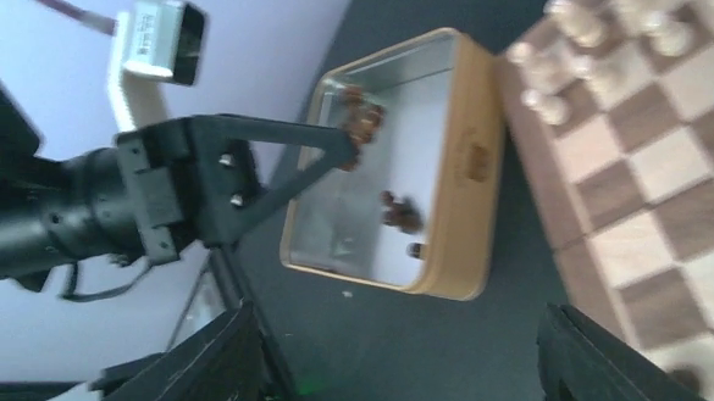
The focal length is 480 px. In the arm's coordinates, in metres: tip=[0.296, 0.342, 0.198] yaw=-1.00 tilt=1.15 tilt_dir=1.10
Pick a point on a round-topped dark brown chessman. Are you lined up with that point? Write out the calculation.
Round-topped dark brown chessman: at (413, 249)
Going straight down, the gripper lands at: (700, 364)
Gap right in the image ~ -0.160 m
Gap up in the image ~ 0.081 m
Image right, in the arm's axes = (cos(yaw), sin(yaw)) = (cos(-1.00), sin(-1.00)) = (0.540, -0.841)
Image up, in the arm's axes = (-sin(yaw), cos(yaw)) = (0.841, 0.540)
Move = gap right * image right + gap up * image up = -0.160 * (0.540, -0.841) + 0.081 * (0.841, 0.540) = (-0.018, 0.178) m
Goal = tip + move = (0.296, 0.342) + (-0.018, 0.178) = (0.278, 0.520) m
Length of the move = sqrt((-0.018)**2 + 0.178**2) = 0.179 m
Lined up (within 0.02 m)? 0.179 >= 0.02, so no
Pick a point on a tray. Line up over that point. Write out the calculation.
Tray: at (443, 139)
Going straight down, the gripper lands at: (700, 364)
Gap right in the image ~ -0.102 m
Gap up in the image ~ 0.135 m
Image right, in the arm's axes = (cos(yaw), sin(yaw)) = (cos(-1.00), sin(-1.00)) = (0.540, -0.841)
Image up, in the arm's axes = (-sin(yaw), cos(yaw)) = (0.841, 0.540)
Move = gap right * image right + gap up * image up = -0.102 * (0.540, -0.841) + 0.135 * (0.841, 0.540) = (0.058, 0.159) m
Goal = tip + move = (0.296, 0.342) + (0.058, 0.159) = (0.354, 0.501) m
Length of the move = sqrt(0.058**2 + 0.159**2) = 0.169 m
Already lined up (within 0.02 m)? 0.169 >= 0.02, so no
